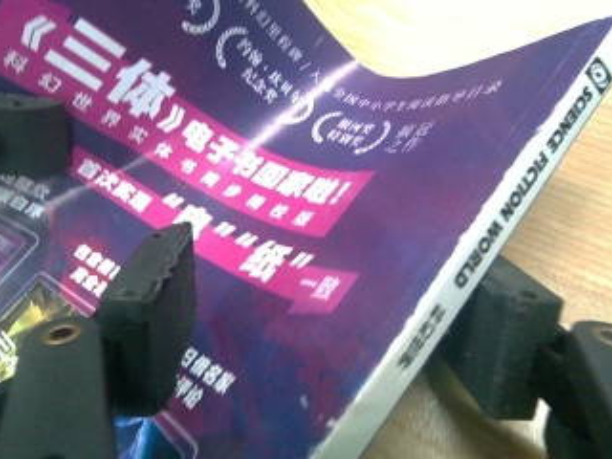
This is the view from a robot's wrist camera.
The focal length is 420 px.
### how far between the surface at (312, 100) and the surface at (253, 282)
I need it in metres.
0.065 m.

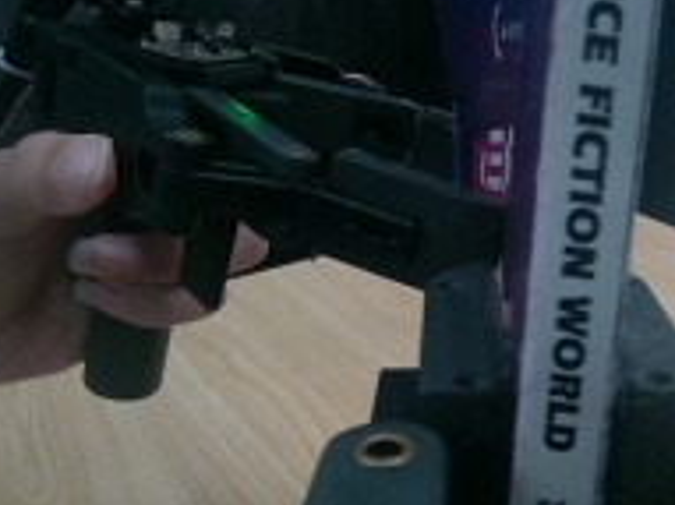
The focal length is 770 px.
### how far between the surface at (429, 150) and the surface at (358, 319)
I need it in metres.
0.282 m.

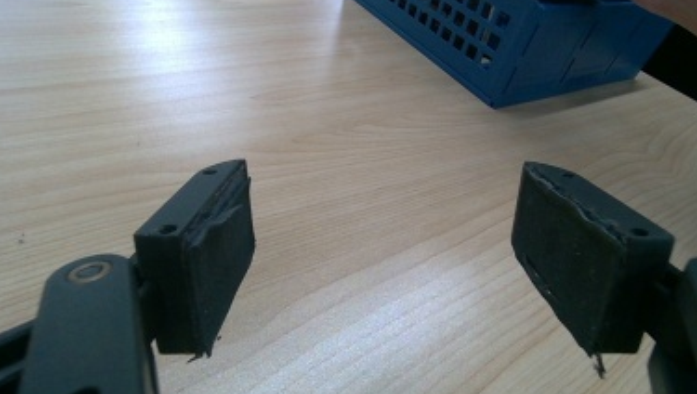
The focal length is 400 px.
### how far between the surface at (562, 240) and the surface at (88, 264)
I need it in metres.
0.093 m.

